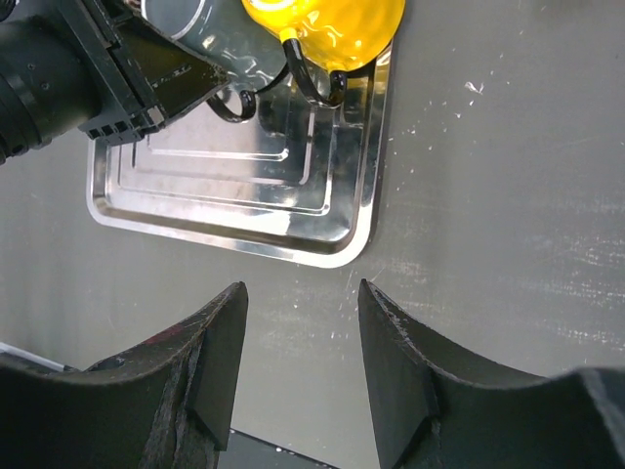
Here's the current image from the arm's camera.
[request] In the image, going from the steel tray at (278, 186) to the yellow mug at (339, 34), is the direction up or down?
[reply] Up
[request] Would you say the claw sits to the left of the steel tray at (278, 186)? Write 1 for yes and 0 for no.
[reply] 0
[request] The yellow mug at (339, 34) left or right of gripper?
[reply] Right
